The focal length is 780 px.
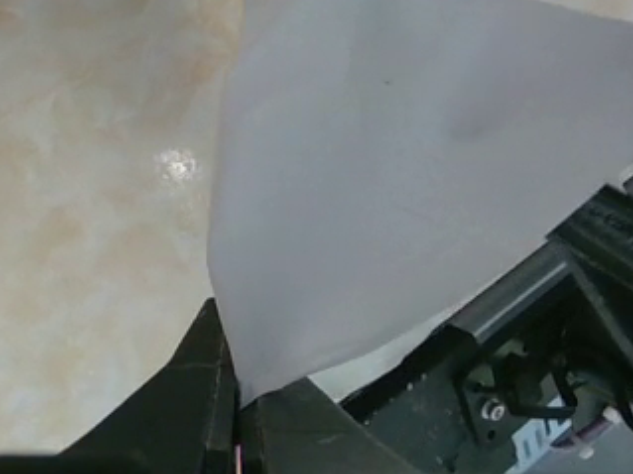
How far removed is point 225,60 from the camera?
309 mm

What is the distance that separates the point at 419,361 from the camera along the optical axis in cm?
44.1

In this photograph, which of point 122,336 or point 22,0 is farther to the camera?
point 122,336

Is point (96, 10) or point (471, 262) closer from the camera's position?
point (471, 262)

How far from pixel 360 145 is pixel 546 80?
0.102 feet

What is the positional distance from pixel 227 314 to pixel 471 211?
0.038 m

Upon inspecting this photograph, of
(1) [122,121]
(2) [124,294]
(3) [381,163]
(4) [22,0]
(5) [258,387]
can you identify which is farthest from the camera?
(2) [124,294]

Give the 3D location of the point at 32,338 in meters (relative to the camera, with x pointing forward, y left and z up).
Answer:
(0.299, 0.113, -0.040)

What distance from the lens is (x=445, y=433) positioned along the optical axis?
463mm

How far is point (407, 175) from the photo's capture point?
0.119 meters

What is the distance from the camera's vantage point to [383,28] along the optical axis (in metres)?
0.131

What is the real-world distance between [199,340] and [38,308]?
199mm

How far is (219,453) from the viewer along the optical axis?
0.263 feet

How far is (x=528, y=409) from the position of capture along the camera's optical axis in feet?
1.605

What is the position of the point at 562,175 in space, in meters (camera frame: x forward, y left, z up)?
(0.118, -0.036, 0.009)

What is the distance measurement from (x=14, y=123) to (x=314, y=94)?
0.179 meters

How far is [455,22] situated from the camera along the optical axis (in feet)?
0.430
